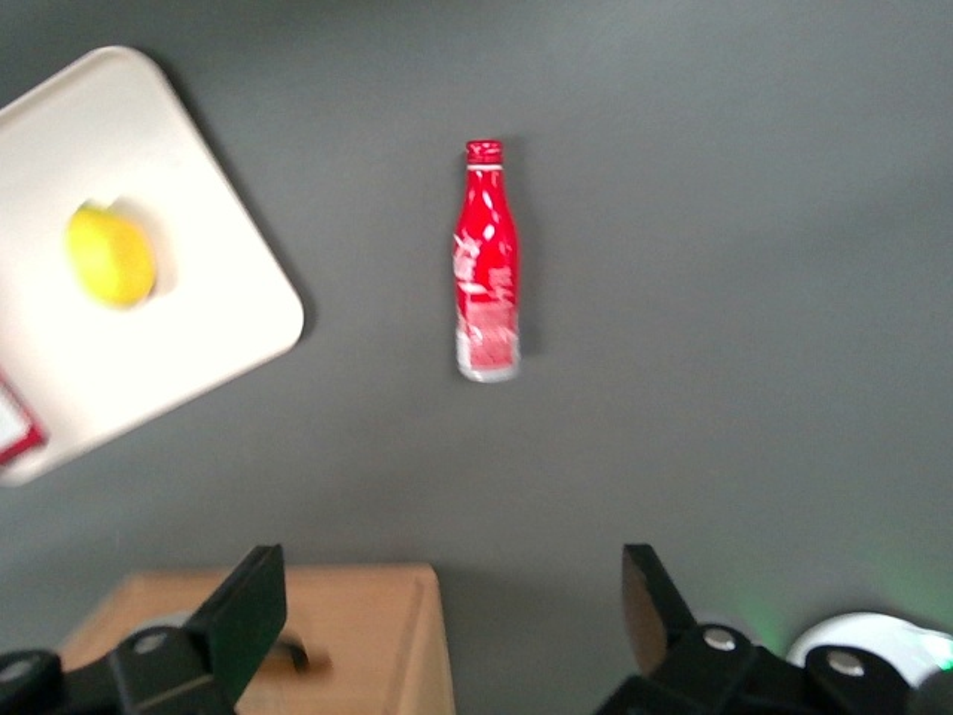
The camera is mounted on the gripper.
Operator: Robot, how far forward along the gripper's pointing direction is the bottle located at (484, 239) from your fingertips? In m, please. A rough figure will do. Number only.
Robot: 0.29
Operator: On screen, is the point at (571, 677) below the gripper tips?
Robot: yes
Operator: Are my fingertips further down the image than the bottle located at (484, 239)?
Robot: yes
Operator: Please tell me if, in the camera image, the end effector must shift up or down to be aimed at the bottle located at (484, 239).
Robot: up
